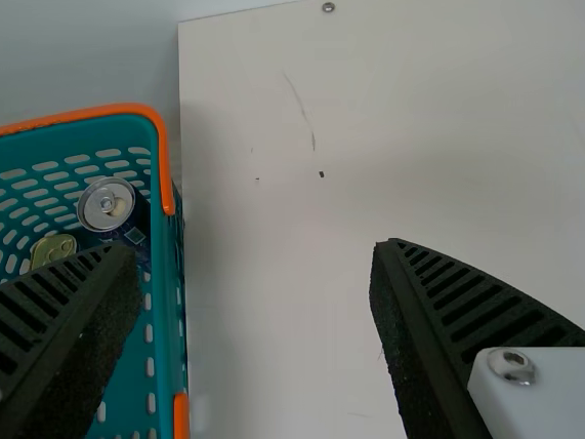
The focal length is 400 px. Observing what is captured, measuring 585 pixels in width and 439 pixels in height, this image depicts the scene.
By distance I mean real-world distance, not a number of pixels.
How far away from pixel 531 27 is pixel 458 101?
0.121 metres

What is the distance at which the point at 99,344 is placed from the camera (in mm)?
92

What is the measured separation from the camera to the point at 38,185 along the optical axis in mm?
414

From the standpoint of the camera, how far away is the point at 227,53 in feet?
1.382

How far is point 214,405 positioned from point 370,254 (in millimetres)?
166

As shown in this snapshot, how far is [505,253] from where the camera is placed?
0.319 m

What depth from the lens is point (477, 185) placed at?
13.51 inches

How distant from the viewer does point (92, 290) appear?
0.094 metres

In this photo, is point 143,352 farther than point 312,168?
Yes

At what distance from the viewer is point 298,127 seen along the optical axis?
0.379 meters

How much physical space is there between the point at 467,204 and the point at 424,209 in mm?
36

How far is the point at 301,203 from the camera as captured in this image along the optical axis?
0.349 m

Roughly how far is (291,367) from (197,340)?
0.077m

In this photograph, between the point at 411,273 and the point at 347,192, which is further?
the point at 347,192

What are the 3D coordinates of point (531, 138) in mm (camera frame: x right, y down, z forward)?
(211, -71, 356)

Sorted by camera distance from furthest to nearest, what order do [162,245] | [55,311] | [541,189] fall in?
[541,189] > [162,245] > [55,311]

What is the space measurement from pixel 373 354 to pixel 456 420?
0.247 meters

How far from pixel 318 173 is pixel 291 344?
0.148 meters

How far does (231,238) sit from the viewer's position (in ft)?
1.123

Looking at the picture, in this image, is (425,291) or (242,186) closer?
(425,291)

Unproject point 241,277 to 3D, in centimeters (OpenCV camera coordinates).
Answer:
(-4.2, 4.8, 32.8)

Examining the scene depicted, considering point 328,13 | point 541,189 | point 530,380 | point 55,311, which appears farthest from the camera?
point 328,13

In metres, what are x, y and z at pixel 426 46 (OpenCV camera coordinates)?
(0.136, -0.175, 0.404)
